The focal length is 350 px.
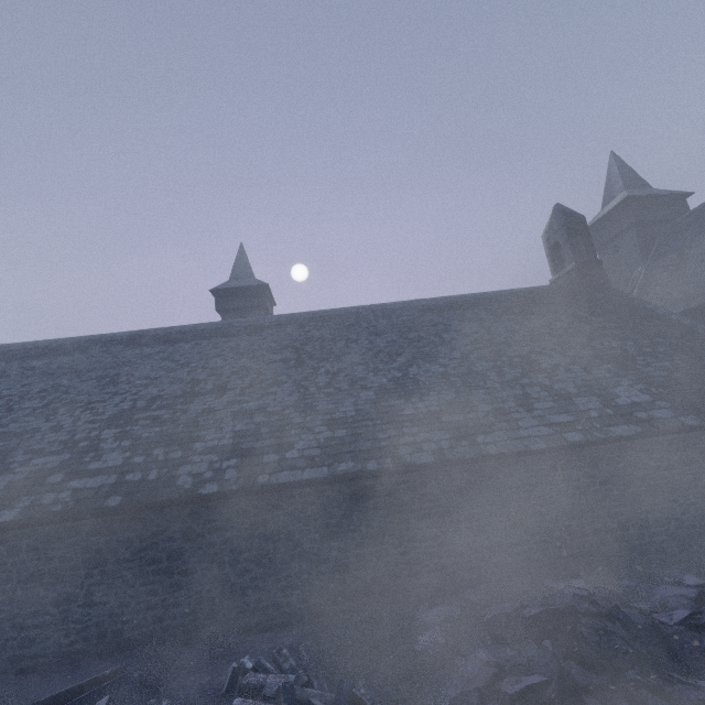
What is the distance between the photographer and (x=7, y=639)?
7.04m

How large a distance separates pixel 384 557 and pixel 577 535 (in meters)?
4.42

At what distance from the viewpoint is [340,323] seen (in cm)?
1470

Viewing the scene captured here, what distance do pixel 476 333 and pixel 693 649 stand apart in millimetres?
9471

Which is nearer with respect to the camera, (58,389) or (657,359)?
(657,359)

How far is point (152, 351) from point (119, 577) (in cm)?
850

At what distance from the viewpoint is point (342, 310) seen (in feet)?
51.2

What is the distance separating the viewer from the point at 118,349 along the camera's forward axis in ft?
46.7

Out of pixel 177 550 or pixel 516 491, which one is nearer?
pixel 177 550

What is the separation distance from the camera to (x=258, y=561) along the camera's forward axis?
7.57 metres

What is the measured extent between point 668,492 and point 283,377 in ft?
34.2

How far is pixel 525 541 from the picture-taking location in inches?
312

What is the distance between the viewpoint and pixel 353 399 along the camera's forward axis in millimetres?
10117

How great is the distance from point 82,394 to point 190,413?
172 inches

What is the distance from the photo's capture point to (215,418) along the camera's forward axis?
977 centimetres

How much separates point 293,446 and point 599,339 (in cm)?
1083

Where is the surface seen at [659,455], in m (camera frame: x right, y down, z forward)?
(7.38, 2.48, 8.48)

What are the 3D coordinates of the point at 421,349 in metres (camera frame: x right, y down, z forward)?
(2.38, -0.10, 12.19)

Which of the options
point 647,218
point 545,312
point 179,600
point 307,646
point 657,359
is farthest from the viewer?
point 647,218

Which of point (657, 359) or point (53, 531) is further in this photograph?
point (657, 359)

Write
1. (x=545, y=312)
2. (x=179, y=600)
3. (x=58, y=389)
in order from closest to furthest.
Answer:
(x=179, y=600), (x=58, y=389), (x=545, y=312)

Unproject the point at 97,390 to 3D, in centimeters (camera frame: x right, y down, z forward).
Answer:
(-838, 125, 1159)

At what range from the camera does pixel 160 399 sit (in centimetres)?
1081
